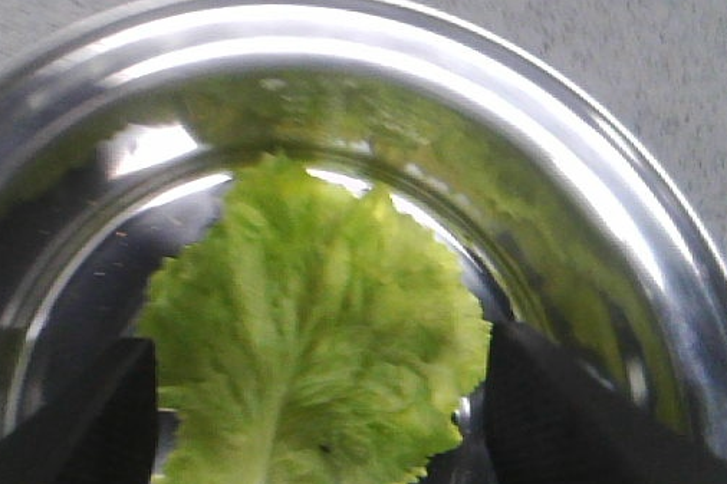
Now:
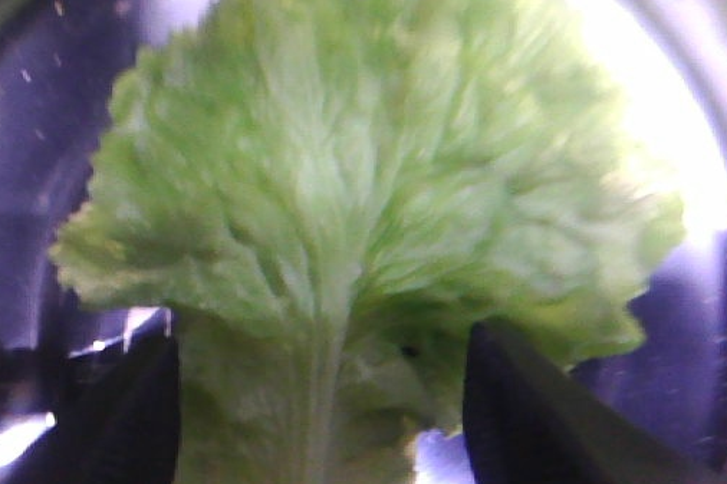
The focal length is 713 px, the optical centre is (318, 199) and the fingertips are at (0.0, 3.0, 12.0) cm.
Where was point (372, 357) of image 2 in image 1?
[294, 445]
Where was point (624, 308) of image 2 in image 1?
[447, 418]
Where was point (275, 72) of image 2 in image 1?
[239, 272]
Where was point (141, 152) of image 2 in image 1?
[164, 319]
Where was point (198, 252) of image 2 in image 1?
[193, 377]
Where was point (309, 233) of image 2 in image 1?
[257, 366]
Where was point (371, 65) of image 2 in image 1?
[296, 267]
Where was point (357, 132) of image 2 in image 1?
[287, 306]
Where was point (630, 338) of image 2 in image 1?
[453, 436]
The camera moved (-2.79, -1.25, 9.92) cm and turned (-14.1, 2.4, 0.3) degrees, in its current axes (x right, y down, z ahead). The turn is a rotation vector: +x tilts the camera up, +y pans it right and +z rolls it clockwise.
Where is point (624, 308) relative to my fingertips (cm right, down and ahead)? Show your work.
In image 1: (447, 418)
Lens distortion: small
Without the rotation = (447, 418) rotated by (14.1, -2.4, -0.3) degrees = (412, 235)
Shift in x = 412 − 624 = -212 px
Pixels from centre = 412 − 318 = 94 px
Depth = (focal length × move right − pixels from centre × move ahead) ÷ shift = (713 × (-2.79) − 94 × 9.92) ÷ (-212) = (-1989.27 − 932.48) ÷ (-212) = -2921.75 ÷ (-212) = 13.8 cm
Right of the camera = (x − centre x) × depth ÷ focal length = (624 − 318) × 13.8 ÷ 713 = 5.9 cm
Down from the camera = (y − centre y) × depth ÷ focal length = (308 − 199) × 13.8 ÷ 713 = 2.1 cm
Offset = (right, down, depth) − fingertips = (5.9, 2.1, 13.8) − (0.0, 3.0, 12.0) = (5.9, -0.9, 1.8) cm
If I closed now, would that point be between the fingertips? no
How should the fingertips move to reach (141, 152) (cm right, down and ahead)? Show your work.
In image 1: (164, 319)
Lens distortion: small
Without the rotation = (164, 319) rotated by (14.1, -2.4, -0.3) degrees = (134, 143)
Shift in y = 143 − 152 = -9 px, too small to triangulate
Estimated depth ≈ 11.7 cm
Right of the camera = (x − centre x) × depth ÷ focal length = (141 − 318) × 11.7 ÷ 713 = -2.9 cm
Down from the camera = (y − centre y) × depth ÷ focal length = (152 − 199) × 11.7 ÷ 713 = -0.8 cm
Offset = (right, down, depth) − fingertips = (-2.9, -0.8, 11.7) − (0.0, 3.0, 12.0) = (-2.9, -3.8, -0.3) cm
If I closed now, would that point be between the fingertips? no
